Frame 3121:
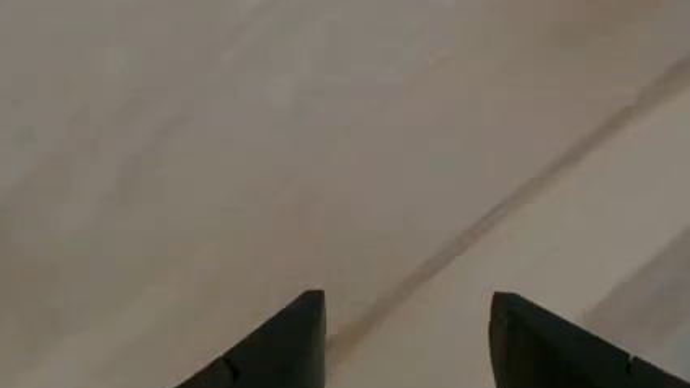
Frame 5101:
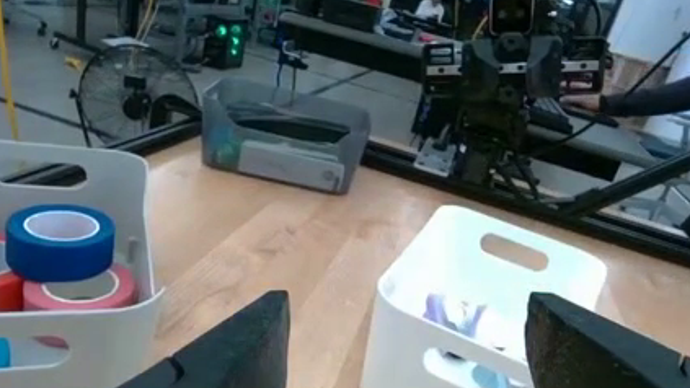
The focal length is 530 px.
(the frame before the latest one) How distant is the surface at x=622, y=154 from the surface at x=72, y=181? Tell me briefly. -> Estimated: 16.9 cm.
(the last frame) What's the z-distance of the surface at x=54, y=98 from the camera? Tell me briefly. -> Roughly 340.9 cm from the viewpoint.
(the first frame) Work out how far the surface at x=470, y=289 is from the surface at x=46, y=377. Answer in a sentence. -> The distance is about 12.8 cm.
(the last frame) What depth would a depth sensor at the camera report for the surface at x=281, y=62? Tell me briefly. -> Roughly 123.4 cm.
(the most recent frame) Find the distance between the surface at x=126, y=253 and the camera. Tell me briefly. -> 37.2 cm or so.
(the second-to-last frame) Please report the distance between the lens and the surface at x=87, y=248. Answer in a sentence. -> It's about 15.2 cm away.
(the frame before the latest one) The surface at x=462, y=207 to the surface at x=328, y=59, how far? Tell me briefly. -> Estimated: 6.1 cm.
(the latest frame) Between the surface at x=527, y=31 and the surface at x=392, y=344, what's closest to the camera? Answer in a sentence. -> Pretty sure it's the surface at x=392, y=344.
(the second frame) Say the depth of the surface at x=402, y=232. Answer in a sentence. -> That's 58.0 cm.
